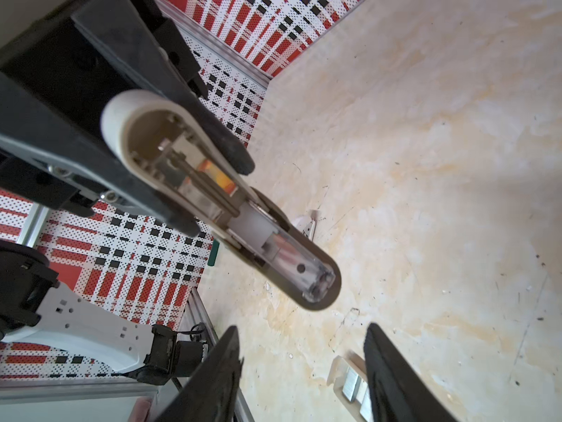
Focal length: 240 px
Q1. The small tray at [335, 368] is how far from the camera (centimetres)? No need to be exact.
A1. 24

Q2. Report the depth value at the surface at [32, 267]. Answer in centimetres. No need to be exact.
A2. 32

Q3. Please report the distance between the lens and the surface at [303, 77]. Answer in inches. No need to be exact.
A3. 23

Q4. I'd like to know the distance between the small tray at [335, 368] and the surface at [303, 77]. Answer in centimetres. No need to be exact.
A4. 58

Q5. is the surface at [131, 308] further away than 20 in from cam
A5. Yes

